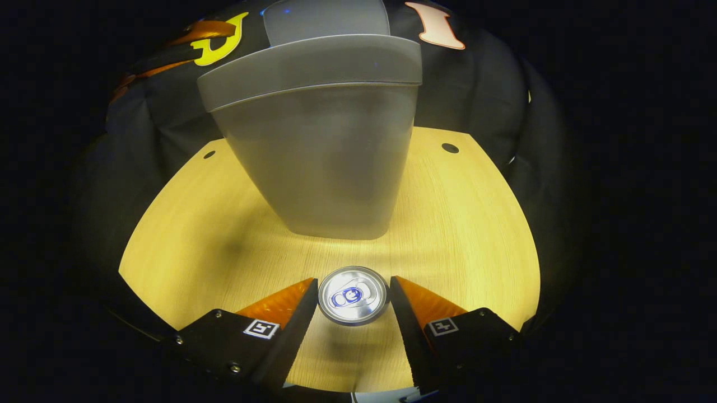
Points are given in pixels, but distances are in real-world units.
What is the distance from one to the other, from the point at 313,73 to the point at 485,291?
372 mm

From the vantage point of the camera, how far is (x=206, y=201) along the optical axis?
322 mm

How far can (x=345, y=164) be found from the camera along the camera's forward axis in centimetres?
14.7

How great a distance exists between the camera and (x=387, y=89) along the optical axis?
0.092 metres

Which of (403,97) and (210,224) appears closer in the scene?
(403,97)

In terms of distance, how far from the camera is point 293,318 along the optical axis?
0.082 m

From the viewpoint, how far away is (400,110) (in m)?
0.110

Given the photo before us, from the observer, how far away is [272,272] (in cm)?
23.6

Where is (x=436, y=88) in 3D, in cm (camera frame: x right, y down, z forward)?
(25.0, -41.4, 40.1)

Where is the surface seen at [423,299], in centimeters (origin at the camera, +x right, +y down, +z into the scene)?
(4.8, 7.5, 10.4)

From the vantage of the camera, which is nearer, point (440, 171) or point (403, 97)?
point (403, 97)

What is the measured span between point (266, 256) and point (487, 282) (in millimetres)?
371

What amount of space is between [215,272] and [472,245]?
459 mm

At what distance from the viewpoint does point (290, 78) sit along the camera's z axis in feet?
0.258

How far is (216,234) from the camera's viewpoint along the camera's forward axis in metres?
0.270

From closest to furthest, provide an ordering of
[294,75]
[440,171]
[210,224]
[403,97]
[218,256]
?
[294,75]
[403,97]
[218,256]
[210,224]
[440,171]

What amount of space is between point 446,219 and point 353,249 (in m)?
0.180

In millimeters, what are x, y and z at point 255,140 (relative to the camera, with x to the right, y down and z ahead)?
(-81, -60, 121)

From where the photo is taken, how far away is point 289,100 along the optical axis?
9.3 centimetres

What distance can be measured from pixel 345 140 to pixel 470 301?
301 millimetres

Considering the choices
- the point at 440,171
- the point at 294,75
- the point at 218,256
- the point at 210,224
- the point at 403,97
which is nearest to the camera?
the point at 294,75
